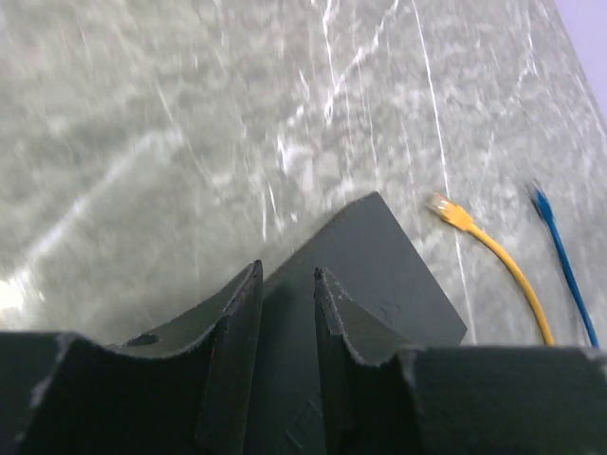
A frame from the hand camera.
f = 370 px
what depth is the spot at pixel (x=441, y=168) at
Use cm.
Close to 28 centimeters.
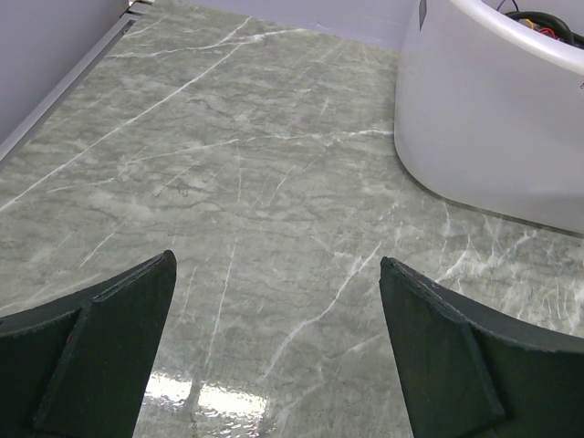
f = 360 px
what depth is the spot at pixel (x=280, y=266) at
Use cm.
Close to 25 centimeters.
